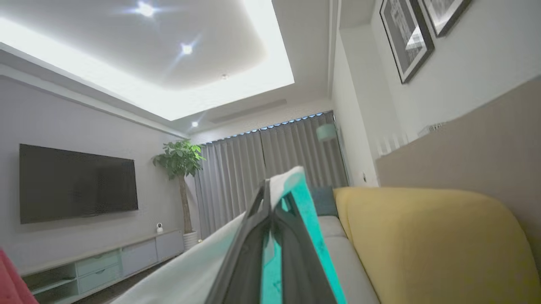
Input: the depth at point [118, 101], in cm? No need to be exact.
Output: The camera is 283 cm from point [118, 101].
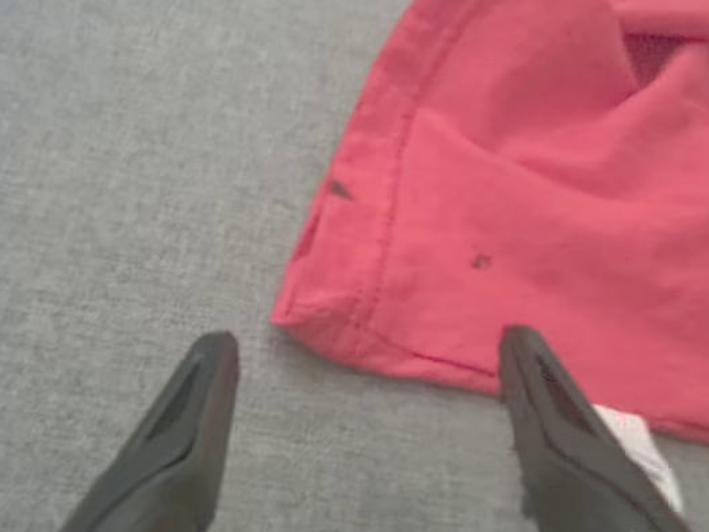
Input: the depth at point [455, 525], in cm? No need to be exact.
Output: The camera is 13 cm from point [455, 525].
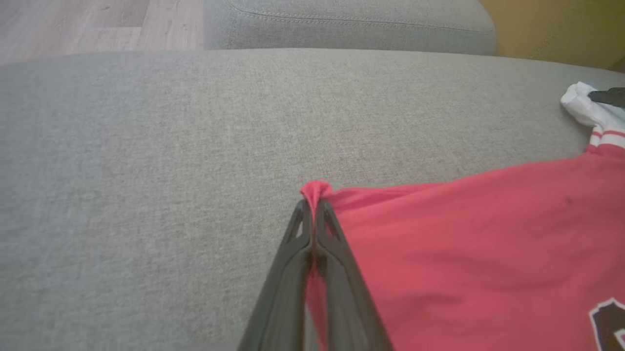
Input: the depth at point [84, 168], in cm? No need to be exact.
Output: The camera is 13 cm from point [84, 168].
